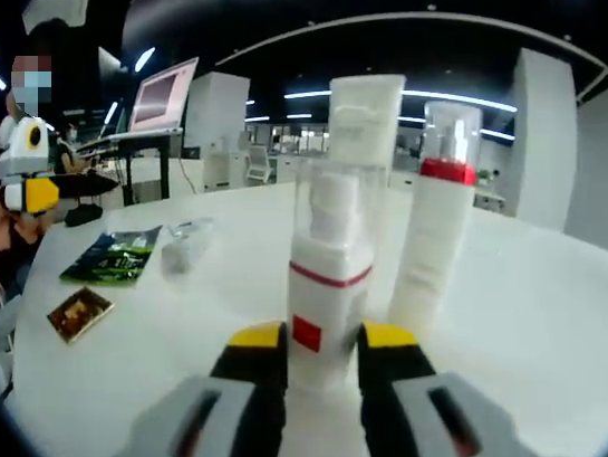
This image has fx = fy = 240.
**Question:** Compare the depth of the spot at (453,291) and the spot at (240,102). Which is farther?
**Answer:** the spot at (240,102)

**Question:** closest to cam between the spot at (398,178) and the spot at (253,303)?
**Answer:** the spot at (253,303)

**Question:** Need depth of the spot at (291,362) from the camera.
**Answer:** about 10.2 cm

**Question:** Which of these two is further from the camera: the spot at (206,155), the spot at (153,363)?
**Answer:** the spot at (206,155)

